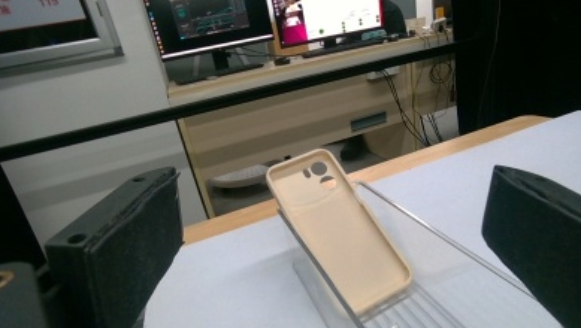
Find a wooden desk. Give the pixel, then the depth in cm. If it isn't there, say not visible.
(x=314, y=108), 157.2 cm

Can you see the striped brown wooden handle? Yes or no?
no

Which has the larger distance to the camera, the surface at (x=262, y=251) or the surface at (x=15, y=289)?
The more distant is the surface at (x=262, y=251).

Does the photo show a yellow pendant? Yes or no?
no

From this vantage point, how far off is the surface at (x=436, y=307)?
Estimated at 27.4 cm.

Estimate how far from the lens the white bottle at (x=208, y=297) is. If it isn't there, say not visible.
not visible

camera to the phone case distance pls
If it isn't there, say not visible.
32.1 cm or so.

